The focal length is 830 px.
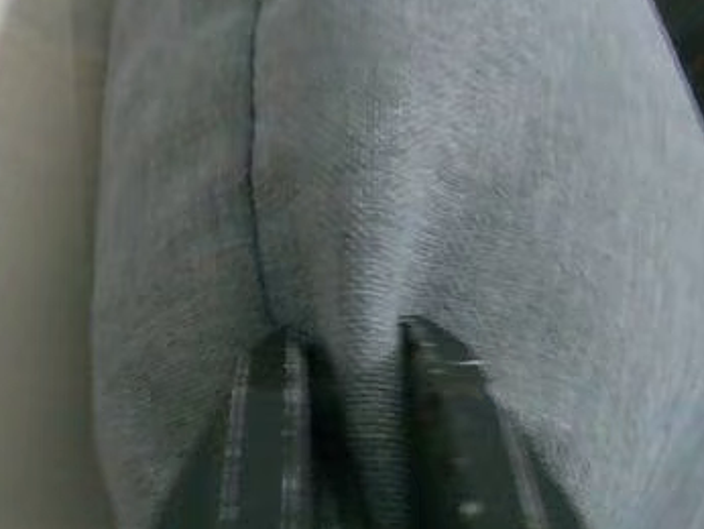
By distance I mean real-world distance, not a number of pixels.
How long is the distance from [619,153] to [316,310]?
0.257 ft

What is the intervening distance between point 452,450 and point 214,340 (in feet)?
0.134

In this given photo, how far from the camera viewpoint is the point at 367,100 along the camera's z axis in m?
0.111

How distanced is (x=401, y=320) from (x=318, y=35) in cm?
4.6

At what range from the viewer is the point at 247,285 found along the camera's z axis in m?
0.110

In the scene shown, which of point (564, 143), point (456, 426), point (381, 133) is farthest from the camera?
point (564, 143)

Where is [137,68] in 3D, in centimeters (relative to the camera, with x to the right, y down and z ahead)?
(-4.2, -3.8, 15.7)

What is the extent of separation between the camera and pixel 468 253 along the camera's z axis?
11.7 centimetres

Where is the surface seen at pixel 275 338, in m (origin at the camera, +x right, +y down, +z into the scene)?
(-0.009, 0.009, 0.099)

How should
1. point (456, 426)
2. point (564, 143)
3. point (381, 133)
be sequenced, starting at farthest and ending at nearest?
1. point (564, 143)
2. point (381, 133)
3. point (456, 426)

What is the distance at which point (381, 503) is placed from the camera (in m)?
0.088

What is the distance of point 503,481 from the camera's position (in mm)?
78

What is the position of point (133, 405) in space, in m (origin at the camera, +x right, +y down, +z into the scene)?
(-0.032, 0.020, 0.118)

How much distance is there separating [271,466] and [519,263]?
0.060m

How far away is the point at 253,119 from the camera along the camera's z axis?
0.121m

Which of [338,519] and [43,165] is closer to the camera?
[338,519]

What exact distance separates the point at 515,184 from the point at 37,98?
0.109 metres

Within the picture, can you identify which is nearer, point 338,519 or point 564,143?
point 338,519

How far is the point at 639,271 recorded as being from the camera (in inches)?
5.75

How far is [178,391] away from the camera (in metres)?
0.111

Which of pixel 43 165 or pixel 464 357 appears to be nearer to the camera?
pixel 464 357

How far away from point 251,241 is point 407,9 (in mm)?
45

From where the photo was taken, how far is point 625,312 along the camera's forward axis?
140 millimetres
